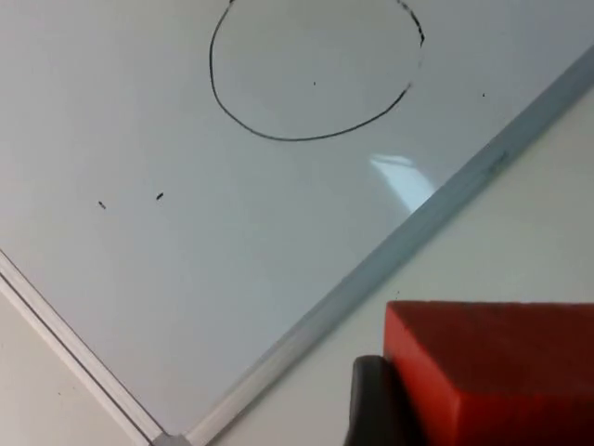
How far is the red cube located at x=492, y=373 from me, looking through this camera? 8.5 centimetres
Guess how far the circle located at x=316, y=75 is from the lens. 39.1 centimetres
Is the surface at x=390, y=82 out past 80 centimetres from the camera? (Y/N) N
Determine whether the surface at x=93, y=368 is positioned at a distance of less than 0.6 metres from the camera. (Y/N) Y
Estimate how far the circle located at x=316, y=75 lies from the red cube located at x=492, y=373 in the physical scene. 33.3 centimetres
